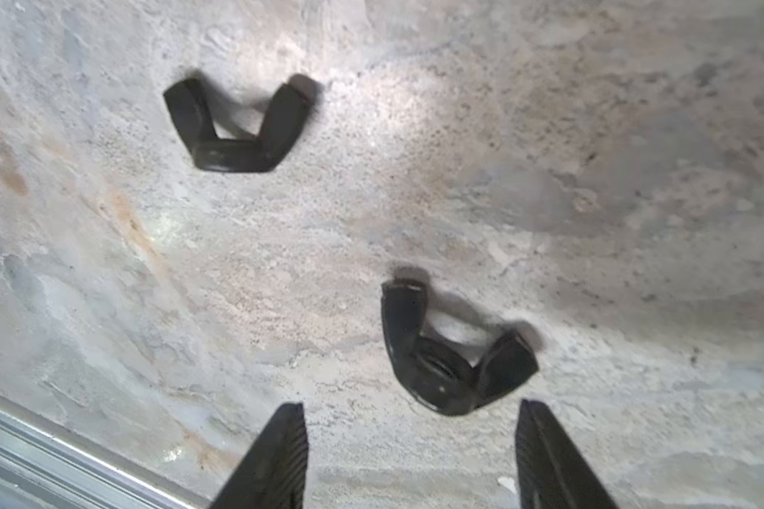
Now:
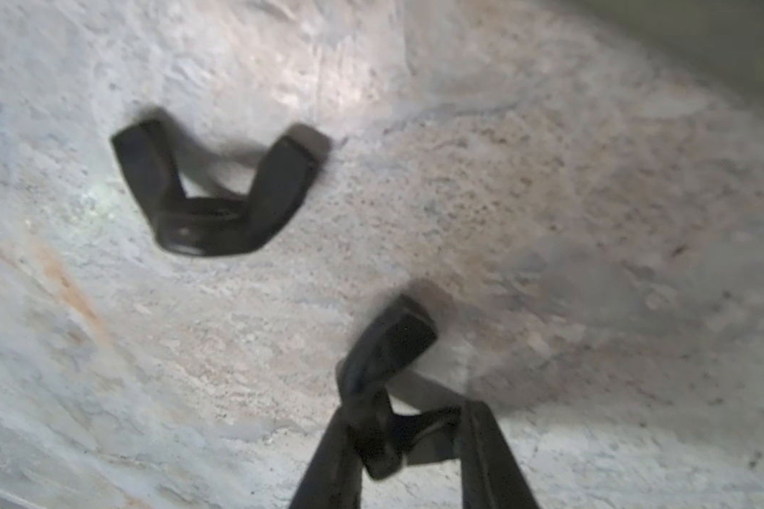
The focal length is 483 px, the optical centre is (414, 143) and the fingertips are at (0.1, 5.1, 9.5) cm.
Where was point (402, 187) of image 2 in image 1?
[374, 119]
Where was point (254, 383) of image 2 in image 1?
[278, 307]
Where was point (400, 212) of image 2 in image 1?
[376, 141]
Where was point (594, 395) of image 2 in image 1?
[548, 299]
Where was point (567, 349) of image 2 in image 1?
[520, 255]
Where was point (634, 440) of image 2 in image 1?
[589, 342]
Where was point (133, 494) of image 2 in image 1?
[189, 428]
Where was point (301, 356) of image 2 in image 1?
[313, 278]
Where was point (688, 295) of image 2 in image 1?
[607, 197]
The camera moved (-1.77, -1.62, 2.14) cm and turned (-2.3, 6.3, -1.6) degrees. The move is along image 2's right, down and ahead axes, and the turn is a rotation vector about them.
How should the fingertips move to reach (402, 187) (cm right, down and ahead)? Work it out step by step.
Match in image 1: (374, 119)
Lens distortion: small
Without the rotation = (374, 119) rotated by (2.3, -6.3, 1.6) degrees = (321, 97)
Parallax in y = 97 - 187 = -90 px
Pixels from centre = 97 - 143 = -46 px
Depth = (focal length × move down - pixels from centre × move ahead) / parallax = (483 × (-1.62) - (-46) × 2.14) / (-90) = (-782.46 - (-98.44)) / (-90) = -684.02 / (-90) = 7.6 cm
Right of the camera = (x - centre x) × depth / focal length = (402 - 414) × 7.6 / 483 = -0.2 cm
Down from the camera = (y - centre y) × depth / focal length = (187 - 143) × 7.6 / 483 = 0.7 cm
From the fingertips = (right, down, depth) - fingertips = (-0.2, 0.7, 7.6) - (0.1, 5.1, 9.5) = (-0.3, -4.4, -1.9) cm
Would closing now pinch that exact spot? no
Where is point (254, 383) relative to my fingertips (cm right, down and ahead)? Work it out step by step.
Match in image 1: (278, 307)
Lens distortion: small
Without the rotation = (278, 307) rotated by (2.3, -6.3, 1.6) degrees = (216, 287)
Parallax in y = 287 - 383 = -96 px
Pixels from centre = 287 - 143 = 144 px
Depth = (focal length × move down - pixels from centre × move ahead) / parallax = (483 × (-1.62) - 144 × 2.14) / (-96) = (-782.46 - 308.16) / (-96) = -1090.62 / (-96) = 11.4 cm
Right of the camera ≈ -3.8 cm
Down from the camera ≈ 5.3 cm
From the fingertips = (right, down, depth) - fingertips = (-3.8, 5.3, 11.4) - (0.1, 5.1, 9.5) = (-3.9, 0.2, 1.9) cm
Would closing now pinch that exact spot? no
